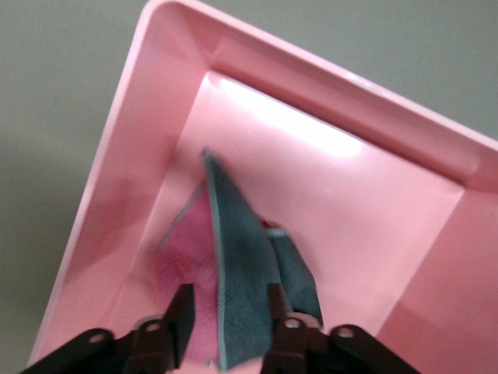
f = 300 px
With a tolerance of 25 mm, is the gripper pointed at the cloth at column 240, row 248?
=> Yes.
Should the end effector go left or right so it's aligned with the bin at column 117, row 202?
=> left
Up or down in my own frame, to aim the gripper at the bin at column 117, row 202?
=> up
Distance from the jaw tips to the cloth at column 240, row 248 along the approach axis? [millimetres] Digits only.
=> 53
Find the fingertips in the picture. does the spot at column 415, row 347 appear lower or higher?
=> Lower.
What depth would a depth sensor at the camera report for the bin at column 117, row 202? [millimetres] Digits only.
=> 178
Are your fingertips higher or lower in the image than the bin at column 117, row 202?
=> Lower.
